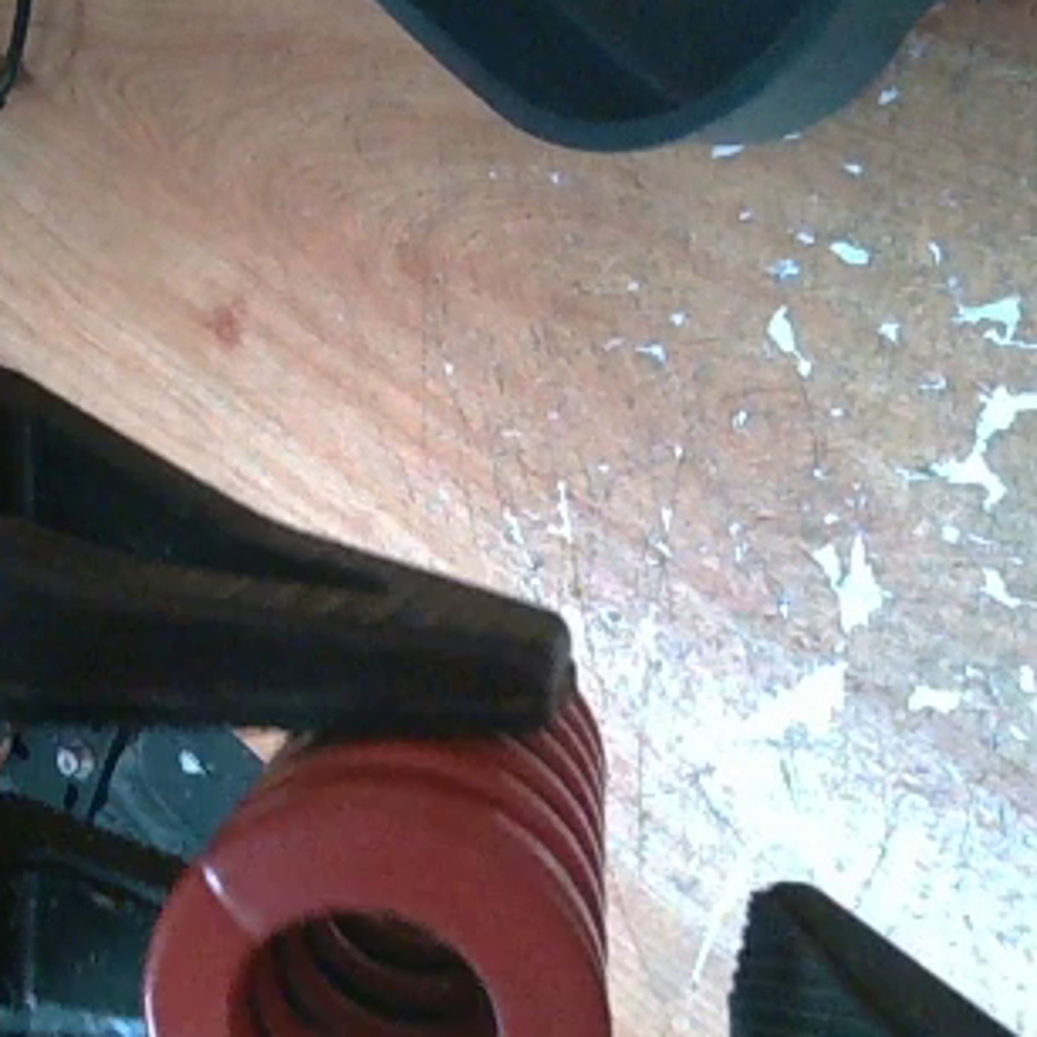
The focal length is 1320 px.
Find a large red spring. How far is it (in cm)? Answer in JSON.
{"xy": [376, 967], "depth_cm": 9.1}
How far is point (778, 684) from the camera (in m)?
0.31
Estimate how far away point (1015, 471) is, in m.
0.27
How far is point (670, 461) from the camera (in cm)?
32.3
